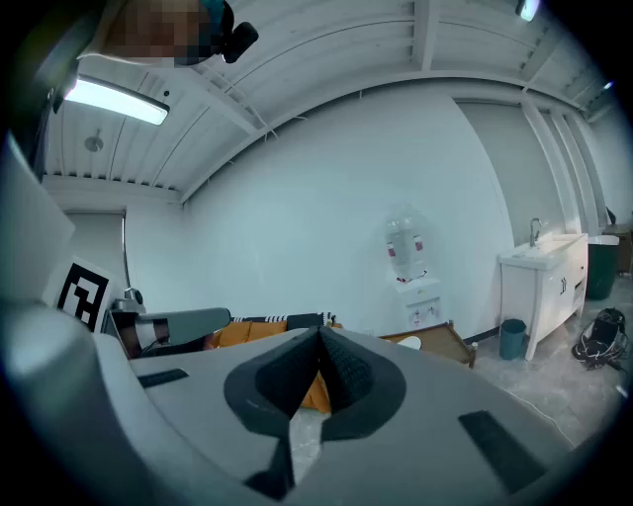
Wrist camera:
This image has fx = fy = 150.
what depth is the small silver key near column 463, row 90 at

I don't see a small silver key.

Point to any table, then give the depth in m.

column 445, row 339, 0.5 metres

